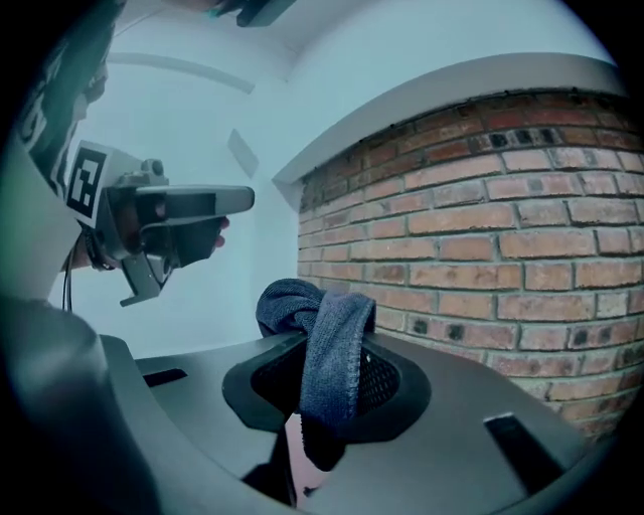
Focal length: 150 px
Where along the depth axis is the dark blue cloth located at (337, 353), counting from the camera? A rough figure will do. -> 3 inches
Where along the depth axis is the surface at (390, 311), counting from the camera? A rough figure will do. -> 13 inches
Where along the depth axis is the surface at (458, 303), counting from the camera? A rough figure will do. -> 9 inches
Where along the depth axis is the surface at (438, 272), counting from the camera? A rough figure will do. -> 11 inches
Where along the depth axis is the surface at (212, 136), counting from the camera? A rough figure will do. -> 19 inches
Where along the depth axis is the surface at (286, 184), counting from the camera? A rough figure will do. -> 25 inches
